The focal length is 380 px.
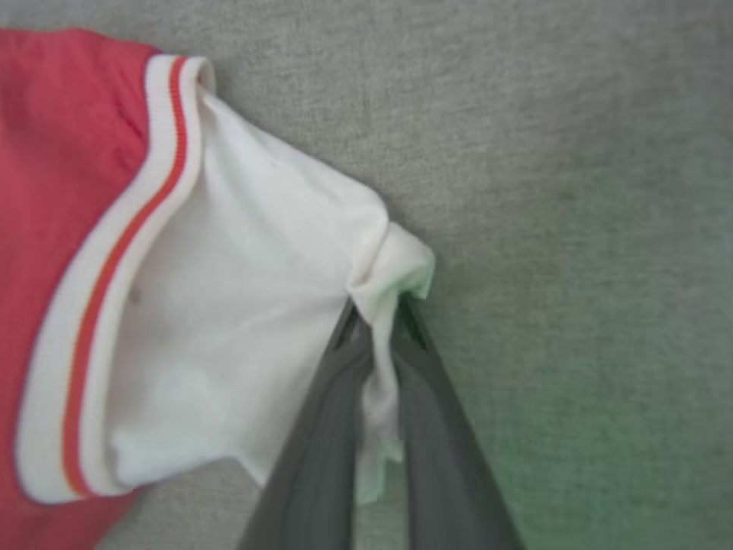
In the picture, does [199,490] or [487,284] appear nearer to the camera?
[487,284]

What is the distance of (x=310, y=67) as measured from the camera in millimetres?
91

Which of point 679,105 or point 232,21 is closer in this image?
point 679,105

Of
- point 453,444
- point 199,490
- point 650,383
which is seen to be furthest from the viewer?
point 199,490

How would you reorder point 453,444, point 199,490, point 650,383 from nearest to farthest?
point 453,444 < point 650,383 < point 199,490

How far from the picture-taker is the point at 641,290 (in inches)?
3.11

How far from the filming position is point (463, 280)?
88 millimetres

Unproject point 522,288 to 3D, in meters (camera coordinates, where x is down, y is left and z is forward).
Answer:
(0.003, -0.036, 0.085)

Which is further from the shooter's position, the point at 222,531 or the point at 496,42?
the point at 222,531

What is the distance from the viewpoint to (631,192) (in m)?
0.077

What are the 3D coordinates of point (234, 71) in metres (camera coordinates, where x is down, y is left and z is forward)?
(-0.053, 0.034, 0.096)

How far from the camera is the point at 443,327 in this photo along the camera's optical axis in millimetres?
91

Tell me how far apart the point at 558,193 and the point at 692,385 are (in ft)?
0.173

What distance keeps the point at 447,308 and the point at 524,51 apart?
0.196ft

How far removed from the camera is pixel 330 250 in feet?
0.301

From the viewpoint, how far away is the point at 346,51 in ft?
0.288

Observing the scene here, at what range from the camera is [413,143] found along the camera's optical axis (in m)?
0.087

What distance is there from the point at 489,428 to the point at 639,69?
0.088 metres

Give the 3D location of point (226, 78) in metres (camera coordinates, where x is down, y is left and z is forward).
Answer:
(-0.051, 0.037, 0.097)

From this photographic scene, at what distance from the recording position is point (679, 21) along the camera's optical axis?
7.1cm

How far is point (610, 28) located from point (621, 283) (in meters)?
0.054

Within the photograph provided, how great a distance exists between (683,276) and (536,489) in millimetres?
62

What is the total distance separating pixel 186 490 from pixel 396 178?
12.2 cm
